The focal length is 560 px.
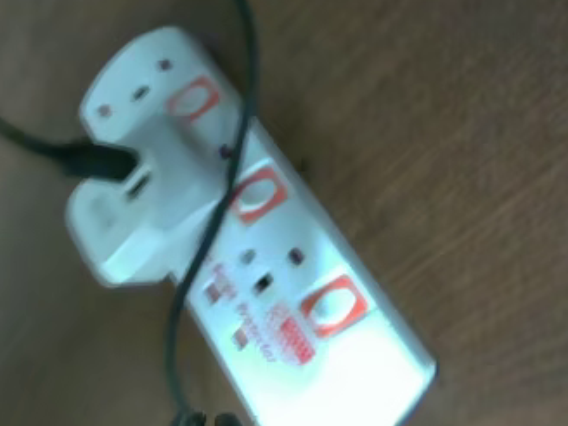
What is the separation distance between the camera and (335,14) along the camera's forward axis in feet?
0.798

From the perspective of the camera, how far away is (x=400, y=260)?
222 millimetres

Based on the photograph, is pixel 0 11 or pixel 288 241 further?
pixel 0 11

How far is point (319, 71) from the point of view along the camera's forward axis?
0.245m

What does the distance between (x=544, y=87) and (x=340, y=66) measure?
0.076 m

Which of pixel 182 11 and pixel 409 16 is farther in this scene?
pixel 182 11

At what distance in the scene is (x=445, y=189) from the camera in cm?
21.7

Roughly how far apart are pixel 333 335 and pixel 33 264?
0.681 ft

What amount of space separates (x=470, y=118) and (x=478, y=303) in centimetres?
6.7

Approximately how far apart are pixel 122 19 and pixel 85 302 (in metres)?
0.157

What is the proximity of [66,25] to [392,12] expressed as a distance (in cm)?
19.9

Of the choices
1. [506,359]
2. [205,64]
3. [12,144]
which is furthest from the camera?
[12,144]

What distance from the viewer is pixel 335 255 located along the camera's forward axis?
0.212 m

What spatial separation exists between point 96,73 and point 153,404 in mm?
184

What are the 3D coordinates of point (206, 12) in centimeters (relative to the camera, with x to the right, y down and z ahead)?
(-3.9, -9.8, 27.6)

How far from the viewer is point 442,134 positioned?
219mm

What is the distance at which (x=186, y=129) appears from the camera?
0.732ft

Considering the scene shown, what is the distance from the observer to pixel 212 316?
23.0cm

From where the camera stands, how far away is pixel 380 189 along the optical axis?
0.747ft

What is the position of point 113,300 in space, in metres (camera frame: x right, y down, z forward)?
(-0.092, 0.047, 0.292)

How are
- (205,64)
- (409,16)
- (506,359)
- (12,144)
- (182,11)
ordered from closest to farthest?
1. (506,359)
2. (409,16)
3. (205,64)
4. (182,11)
5. (12,144)

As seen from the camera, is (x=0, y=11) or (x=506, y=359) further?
(x=0, y=11)

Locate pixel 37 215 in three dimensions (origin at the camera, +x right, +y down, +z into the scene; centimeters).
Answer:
(-15.0, 0.1, 32.6)
